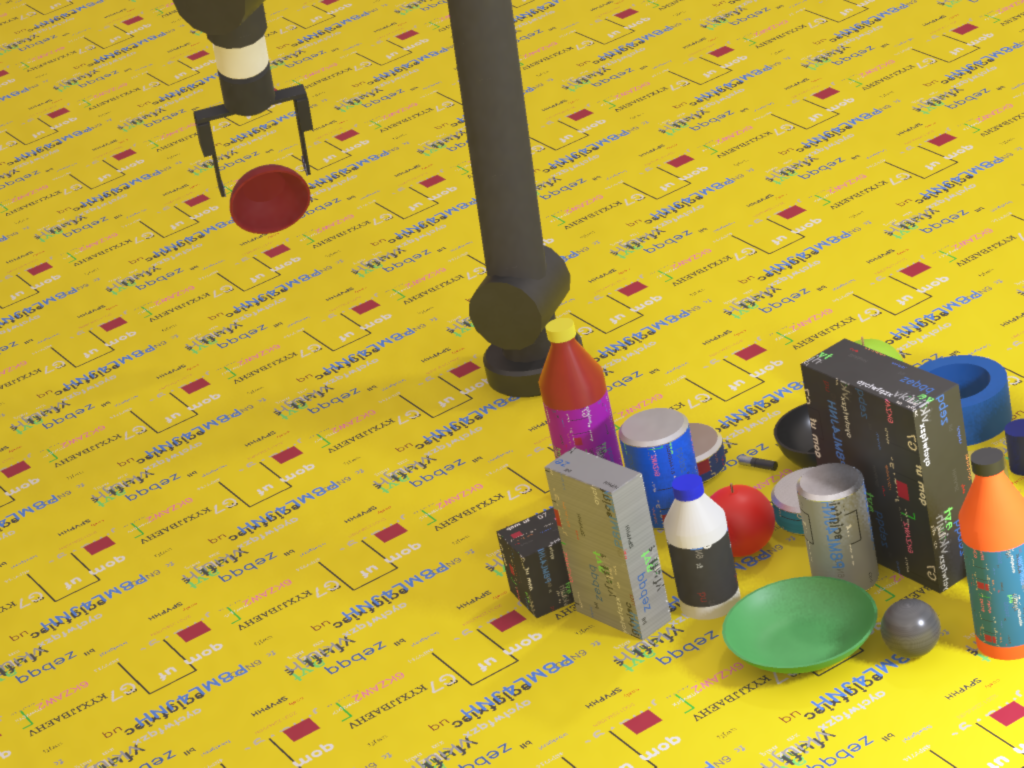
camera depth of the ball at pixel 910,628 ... 2.6 m
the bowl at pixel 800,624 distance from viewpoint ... 2.7 m
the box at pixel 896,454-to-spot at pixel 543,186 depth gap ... 1.0 m
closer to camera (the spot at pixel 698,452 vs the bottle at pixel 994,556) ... the bottle at pixel 994,556
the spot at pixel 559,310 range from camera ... 3.4 m
